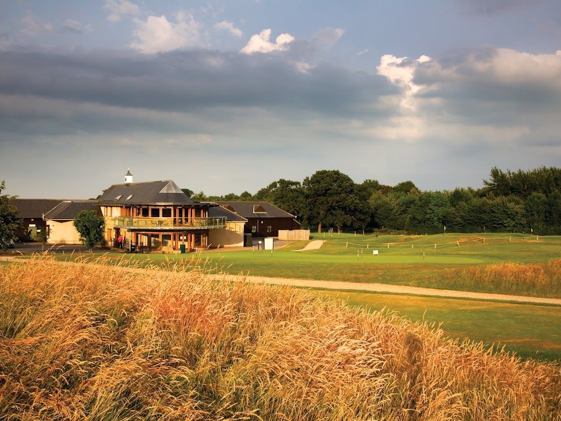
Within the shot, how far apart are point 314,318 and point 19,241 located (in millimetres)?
57830

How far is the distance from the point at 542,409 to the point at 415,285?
16.4 meters

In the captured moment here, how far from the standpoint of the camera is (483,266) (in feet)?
83.5

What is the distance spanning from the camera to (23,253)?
35219 millimetres

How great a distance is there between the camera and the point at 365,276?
26062mm

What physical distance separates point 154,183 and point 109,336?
152 feet

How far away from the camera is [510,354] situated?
12.5 meters

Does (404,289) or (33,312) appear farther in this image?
(404,289)

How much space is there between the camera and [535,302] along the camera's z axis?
67.7 ft

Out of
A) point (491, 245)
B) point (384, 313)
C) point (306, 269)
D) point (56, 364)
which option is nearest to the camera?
point (56, 364)

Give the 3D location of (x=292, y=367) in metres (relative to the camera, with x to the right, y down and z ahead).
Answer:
(0.18, 2.31, 7.25)

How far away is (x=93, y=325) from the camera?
7.77m

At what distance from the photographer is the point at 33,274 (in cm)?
884

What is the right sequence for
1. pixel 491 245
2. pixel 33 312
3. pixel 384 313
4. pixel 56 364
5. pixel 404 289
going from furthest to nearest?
pixel 491 245 → pixel 404 289 → pixel 384 313 → pixel 33 312 → pixel 56 364

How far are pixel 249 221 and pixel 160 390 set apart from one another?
6177cm

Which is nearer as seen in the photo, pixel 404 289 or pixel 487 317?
pixel 487 317

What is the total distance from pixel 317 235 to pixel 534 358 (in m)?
59.8

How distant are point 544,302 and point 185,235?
112 feet

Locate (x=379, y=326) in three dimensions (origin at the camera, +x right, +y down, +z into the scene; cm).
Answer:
(196, 229, 976)

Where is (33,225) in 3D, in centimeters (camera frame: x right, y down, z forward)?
(-3088, 188, 6169)

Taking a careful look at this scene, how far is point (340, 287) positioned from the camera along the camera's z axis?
23.4 m

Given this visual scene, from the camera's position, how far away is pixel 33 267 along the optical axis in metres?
9.48

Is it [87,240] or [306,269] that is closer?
[306,269]
